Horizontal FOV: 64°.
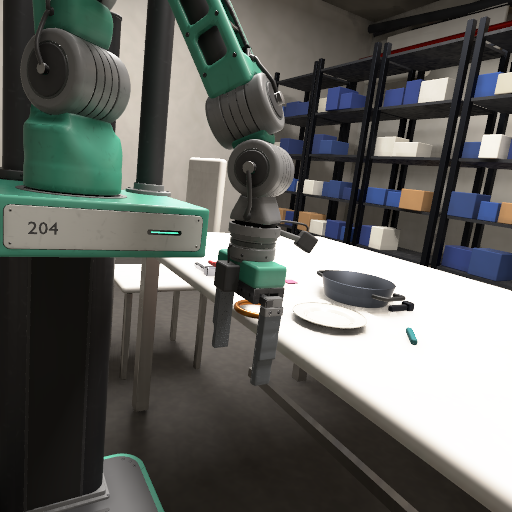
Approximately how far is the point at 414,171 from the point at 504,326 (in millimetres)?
4839

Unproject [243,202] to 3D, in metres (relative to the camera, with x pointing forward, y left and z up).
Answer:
(0.522, 0.016, 0.068)

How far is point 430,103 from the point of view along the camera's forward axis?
10.734 ft

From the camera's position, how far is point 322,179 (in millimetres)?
6132

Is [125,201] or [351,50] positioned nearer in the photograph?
[125,201]

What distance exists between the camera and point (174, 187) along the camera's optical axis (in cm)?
502.1

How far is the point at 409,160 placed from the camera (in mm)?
3533

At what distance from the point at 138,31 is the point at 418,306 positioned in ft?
14.985

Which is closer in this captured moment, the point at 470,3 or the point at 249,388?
the point at 249,388

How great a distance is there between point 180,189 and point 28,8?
439.4 cm

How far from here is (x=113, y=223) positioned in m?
0.582

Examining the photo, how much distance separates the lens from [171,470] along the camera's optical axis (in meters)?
1.463

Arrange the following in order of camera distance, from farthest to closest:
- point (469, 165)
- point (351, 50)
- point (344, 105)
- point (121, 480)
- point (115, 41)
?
point (351, 50) > point (344, 105) > point (469, 165) > point (121, 480) > point (115, 41)

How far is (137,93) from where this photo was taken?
15.010ft

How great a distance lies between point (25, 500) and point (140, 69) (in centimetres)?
452.5

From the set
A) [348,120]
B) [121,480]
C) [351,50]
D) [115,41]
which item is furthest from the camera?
[351,50]

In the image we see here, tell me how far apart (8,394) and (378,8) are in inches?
246.60

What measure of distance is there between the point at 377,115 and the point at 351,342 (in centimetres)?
344.8

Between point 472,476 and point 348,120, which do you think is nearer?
point 472,476

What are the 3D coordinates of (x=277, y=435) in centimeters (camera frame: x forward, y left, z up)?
(173.8, -9.1, -75.6)

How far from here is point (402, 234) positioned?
553.8 cm

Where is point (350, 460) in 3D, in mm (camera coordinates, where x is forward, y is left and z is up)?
(1294, -296, -641)

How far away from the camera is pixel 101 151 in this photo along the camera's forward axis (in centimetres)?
62.4
